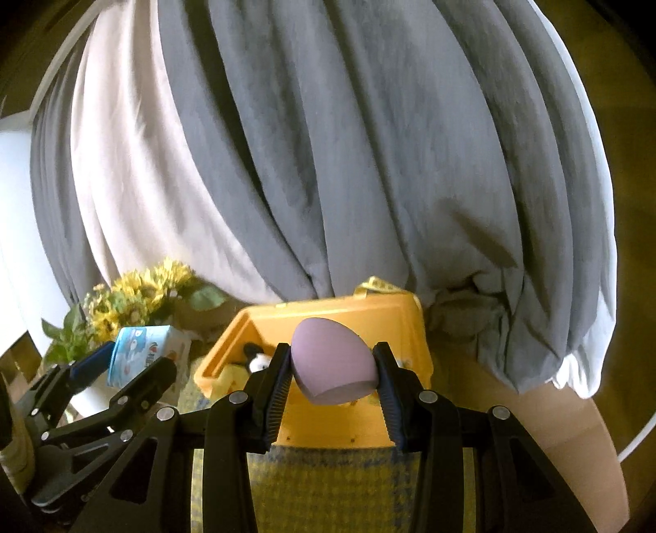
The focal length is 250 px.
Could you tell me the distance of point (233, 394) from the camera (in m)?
0.074

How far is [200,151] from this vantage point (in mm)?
374

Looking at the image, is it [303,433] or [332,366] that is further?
[303,433]

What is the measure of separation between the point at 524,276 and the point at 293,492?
0.444 meters

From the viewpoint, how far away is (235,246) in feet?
1.796

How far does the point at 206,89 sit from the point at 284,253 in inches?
13.29

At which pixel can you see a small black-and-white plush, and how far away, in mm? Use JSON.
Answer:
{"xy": [256, 361], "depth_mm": 356}

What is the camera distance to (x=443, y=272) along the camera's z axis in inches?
16.87

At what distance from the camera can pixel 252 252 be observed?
457mm

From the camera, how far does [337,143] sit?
0.313m

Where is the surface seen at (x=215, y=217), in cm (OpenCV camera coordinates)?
(-26.0, -14.4, 51.4)

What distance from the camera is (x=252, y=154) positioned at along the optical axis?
368 millimetres

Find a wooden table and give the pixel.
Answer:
(574,443)

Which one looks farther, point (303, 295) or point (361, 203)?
point (303, 295)

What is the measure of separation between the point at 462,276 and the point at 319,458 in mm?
375

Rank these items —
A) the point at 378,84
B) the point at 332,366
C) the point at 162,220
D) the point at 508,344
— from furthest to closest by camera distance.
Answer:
the point at 162,220, the point at 508,344, the point at 378,84, the point at 332,366

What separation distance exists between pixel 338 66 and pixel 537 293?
426mm

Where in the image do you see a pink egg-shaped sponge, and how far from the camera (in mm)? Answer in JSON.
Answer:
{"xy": [334, 361], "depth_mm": 100}

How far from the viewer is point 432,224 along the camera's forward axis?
0.362 meters

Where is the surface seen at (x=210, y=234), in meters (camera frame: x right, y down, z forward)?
(-0.268, -0.104, 0.509)

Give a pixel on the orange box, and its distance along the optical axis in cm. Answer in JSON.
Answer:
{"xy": [361, 316], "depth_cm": 40.1}
